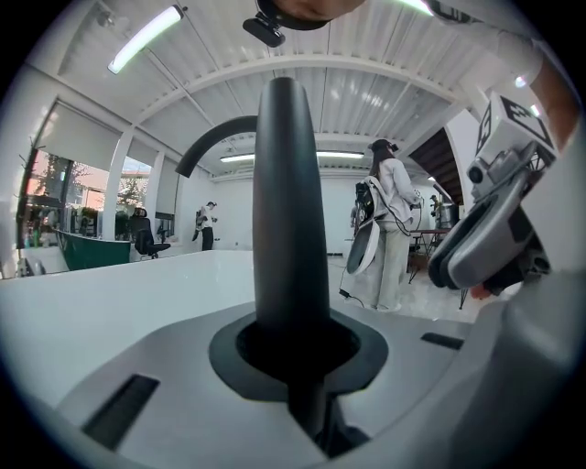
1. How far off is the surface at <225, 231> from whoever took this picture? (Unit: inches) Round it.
Approx. 168 inches
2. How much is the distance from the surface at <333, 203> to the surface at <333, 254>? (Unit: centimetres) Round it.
Approx. 152 centimetres
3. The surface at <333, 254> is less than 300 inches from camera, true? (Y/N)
Y
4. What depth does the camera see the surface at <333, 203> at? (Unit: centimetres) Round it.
Approx. 406 centimetres
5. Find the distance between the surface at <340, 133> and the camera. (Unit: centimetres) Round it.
Approx. 254 centimetres
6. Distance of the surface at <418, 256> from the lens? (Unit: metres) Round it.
Approx. 2.15 metres
